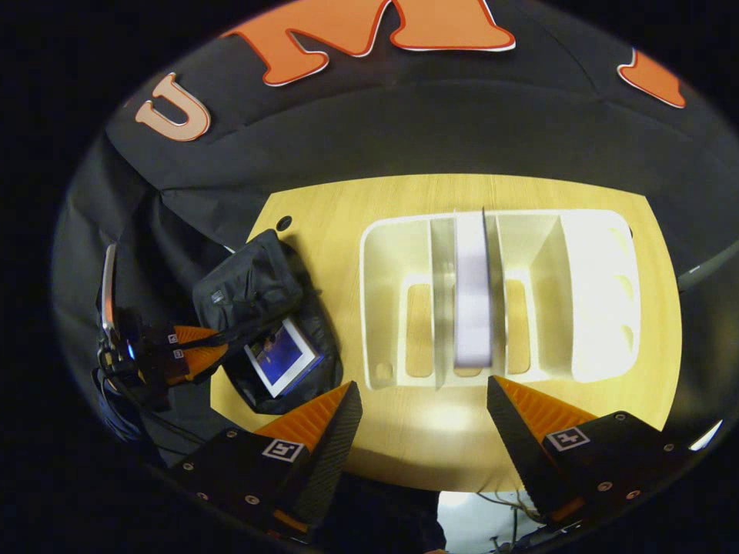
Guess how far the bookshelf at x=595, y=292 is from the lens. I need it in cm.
Estimated at 18.9 centimetres.
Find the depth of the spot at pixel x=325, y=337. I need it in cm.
44.1 centimetres.
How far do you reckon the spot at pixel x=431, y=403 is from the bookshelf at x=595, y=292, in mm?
Approximately 309 millimetres.
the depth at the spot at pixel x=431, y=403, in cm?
34.4 centimetres, roughly.
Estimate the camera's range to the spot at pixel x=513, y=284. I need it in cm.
Around 36.4 centimetres.
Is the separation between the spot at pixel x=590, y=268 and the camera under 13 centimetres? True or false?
false
